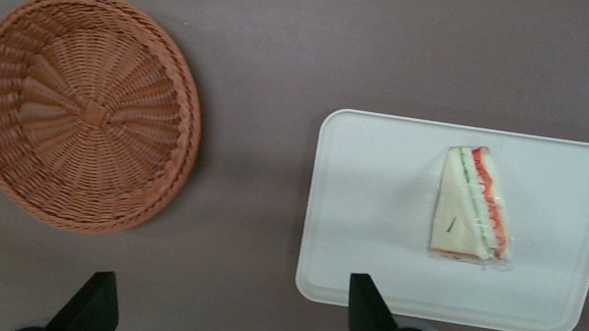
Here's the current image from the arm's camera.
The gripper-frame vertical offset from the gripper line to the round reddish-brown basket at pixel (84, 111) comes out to 4.4 cm up.
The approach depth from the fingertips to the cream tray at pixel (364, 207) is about 35.0 cm.
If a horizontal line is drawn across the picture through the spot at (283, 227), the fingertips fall below it.
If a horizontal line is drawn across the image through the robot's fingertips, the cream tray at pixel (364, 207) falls above it.
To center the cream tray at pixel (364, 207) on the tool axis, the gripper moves 14.4 cm right and 8.1 cm down.
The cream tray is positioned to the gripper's right.
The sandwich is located 38.7 cm from the end effector's fingertips.
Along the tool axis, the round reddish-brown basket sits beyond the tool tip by 36.5 cm.
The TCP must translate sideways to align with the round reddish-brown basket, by 22.3 cm left.
